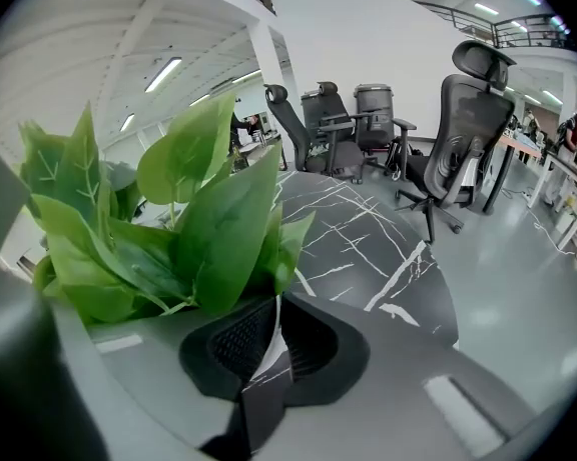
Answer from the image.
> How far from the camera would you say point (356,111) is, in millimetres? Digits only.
1933
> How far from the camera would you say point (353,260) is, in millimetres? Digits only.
200
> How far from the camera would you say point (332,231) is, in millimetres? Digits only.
246
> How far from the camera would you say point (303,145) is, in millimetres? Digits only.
1108
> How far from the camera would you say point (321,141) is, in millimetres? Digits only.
2293
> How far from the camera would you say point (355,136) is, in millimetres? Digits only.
1295
